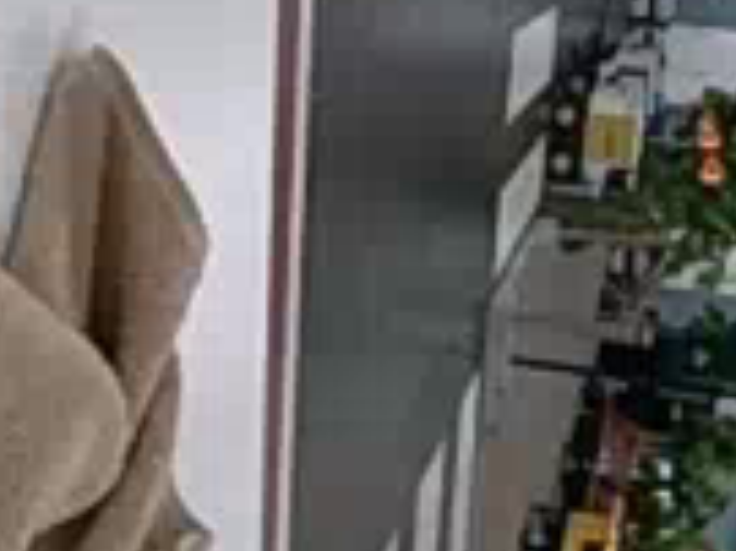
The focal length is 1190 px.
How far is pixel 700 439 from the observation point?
10158 millimetres

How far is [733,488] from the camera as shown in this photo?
996.3 cm

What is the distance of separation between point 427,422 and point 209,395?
5.022m

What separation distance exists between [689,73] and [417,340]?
573.7 cm

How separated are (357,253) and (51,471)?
3626 mm

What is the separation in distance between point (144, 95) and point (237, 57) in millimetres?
107

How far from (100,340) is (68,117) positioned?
3.49 inches

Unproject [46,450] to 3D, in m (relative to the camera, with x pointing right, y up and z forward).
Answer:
(-0.103, -0.055, 0.393)

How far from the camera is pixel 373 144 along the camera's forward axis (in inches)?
159.01

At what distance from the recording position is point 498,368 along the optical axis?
7243 mm

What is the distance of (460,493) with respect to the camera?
6.720m

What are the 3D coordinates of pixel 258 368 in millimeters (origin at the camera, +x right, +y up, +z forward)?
(-62, -52, 696)

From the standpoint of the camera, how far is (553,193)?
29.524ft

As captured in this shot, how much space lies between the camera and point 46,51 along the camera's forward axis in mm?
417

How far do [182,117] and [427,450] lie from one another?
5.229 m

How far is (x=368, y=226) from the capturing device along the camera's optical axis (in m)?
4.130

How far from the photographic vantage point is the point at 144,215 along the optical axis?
44.8cm

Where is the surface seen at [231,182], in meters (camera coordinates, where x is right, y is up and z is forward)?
(-0.069, 0.049, 0.611)
